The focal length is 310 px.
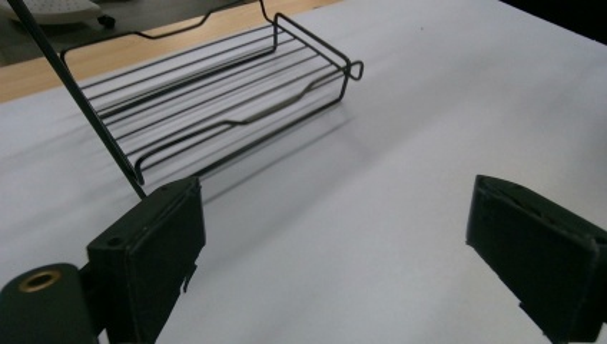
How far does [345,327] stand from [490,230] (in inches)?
4.91

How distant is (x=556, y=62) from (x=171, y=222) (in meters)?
0.497

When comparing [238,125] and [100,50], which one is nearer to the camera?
[238,125]

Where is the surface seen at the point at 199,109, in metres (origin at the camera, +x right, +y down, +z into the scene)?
(-0.096, -0.057, 0.285)

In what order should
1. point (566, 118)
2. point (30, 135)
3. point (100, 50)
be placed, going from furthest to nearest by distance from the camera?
1. point (100, 50)
2. point (566, 118)
3. point (30, 135)

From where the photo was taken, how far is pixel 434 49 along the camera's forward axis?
38.8cm

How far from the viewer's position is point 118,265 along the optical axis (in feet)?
0.195

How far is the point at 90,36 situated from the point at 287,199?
1644 mm

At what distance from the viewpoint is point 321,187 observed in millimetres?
241

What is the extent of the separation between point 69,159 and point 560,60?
550 millimetres

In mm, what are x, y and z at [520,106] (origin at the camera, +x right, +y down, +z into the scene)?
(229, -69, 326)

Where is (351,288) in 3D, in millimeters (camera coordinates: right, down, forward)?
(30, 73, 193)

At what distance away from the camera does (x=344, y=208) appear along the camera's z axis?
0.754 ft

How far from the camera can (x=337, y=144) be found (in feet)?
0.888

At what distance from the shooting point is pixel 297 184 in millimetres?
241

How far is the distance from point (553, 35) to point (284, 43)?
1.268 ft

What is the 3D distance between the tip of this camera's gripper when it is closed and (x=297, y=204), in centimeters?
11.8

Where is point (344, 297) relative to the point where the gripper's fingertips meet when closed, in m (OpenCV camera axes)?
(0.015, 0.069, 0.076)

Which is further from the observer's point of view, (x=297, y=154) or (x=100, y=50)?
(x=100, y=50)

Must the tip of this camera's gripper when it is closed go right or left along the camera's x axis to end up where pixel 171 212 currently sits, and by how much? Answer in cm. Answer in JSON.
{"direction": "left", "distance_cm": 4.1}

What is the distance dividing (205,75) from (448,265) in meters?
0.279

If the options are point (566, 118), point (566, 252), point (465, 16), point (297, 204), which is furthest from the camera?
point (465, 16)

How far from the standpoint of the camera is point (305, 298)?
0.188 meters

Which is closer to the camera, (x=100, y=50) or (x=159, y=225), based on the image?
(x=159, y=225)

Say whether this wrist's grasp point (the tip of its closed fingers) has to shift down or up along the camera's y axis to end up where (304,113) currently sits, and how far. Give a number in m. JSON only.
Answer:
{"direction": "up", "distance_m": 0.062}

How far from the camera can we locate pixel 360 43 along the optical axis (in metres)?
0.382

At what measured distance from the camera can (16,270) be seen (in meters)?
0.184
